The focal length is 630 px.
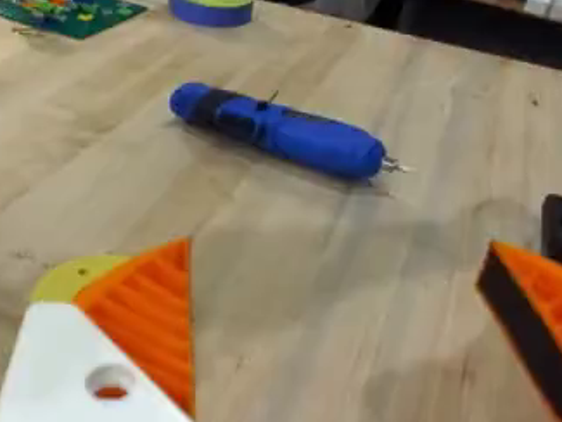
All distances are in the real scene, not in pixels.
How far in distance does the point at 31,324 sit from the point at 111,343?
0.020 meters

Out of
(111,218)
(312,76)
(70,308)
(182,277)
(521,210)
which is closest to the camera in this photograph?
(70,308)

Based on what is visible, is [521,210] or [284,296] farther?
[521,210]

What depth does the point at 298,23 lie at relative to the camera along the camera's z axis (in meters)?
0.947

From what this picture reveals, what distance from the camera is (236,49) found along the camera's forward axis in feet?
2.686

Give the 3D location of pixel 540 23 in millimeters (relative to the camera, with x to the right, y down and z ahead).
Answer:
(708, -519, 1886)

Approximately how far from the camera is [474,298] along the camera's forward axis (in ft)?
1.543

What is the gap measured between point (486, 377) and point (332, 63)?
514 mm

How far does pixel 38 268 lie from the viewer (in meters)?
0.409

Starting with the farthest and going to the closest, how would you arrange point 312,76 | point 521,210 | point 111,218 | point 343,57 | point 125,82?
1. point 343,57
2. point 312,76
3. point 125,82
4. point 521,210
5. point 111,218

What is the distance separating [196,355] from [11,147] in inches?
11.01

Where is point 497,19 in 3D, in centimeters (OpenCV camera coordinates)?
(60.4, -54.3, 191.7)

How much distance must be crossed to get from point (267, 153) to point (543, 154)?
0.297 meters

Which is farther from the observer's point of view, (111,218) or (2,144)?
(2,144)

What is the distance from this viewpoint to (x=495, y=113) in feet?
2.519

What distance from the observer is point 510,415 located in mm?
384

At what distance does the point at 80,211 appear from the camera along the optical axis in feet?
1.539

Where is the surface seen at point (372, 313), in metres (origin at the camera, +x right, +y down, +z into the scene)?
(0.060, 0.069, 0.435)

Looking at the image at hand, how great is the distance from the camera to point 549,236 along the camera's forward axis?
542mm

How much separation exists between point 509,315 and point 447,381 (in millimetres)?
196

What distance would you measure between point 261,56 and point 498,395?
54.1 centimetres

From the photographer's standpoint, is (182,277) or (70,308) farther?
(182,277)

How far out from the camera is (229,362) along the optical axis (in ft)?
1.225
